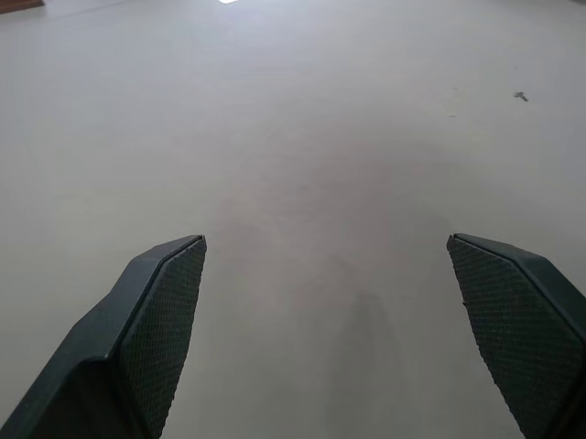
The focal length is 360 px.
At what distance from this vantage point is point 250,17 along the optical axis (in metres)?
0.226

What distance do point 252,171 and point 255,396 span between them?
8.9 centimetres

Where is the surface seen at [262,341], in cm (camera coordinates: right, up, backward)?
(-0.9, -3.6, -10.7)

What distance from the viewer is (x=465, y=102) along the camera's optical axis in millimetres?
191

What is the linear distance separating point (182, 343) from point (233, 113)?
0.121 meters

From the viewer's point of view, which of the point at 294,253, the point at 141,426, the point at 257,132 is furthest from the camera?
the point at 257,132

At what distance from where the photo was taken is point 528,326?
0.067 meters

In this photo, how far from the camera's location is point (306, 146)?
164 mm

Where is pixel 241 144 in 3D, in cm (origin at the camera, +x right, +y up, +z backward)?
(-2.3, 3.4, -16.1)

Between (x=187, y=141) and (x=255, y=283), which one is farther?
(x=187, y=141)

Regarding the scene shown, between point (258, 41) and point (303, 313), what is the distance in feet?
0.544

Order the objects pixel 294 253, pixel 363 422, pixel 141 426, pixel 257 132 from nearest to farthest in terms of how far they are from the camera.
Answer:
1. pixel 141 426
2. pixel 363 422
3. pixel 294 253
4. pixel 257 132

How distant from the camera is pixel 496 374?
0.078 meters

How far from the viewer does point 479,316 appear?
0.281 feet

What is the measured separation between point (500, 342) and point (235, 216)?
0.310ft

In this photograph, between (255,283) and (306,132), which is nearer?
(255,283)

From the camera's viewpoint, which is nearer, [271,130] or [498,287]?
[498,287]

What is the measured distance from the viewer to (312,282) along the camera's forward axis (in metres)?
0.124

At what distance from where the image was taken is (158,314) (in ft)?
0.222

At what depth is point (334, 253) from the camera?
0.433 feet

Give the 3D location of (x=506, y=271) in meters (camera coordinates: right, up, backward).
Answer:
(0.044, -0.010, -0.074)
